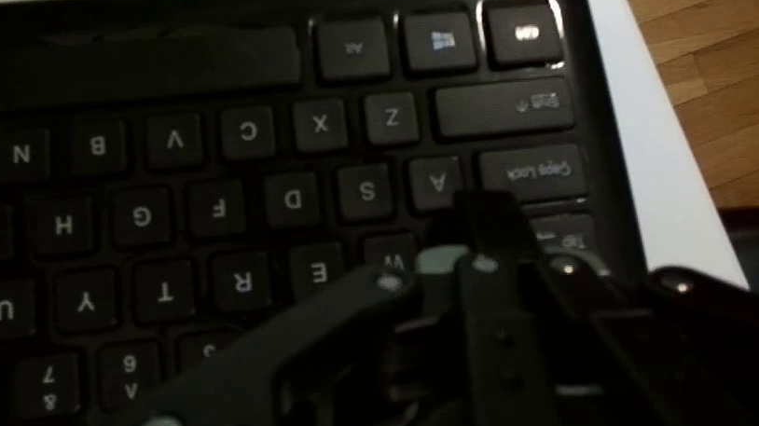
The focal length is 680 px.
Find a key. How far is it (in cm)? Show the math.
Pixel: (436, 181)
Endpoints: (433, 157), (438, 208)
Size in the image = sqrt((438 - 433)^2 + (208 - 157)^2) = 51 px
True size: about 1.3 cm
Depth = focal length * true size / size in the image = 680 * 1.3 / 51 = 17.3 cm
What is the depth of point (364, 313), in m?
0.111
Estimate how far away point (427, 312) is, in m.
0.123
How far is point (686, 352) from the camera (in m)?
0.095
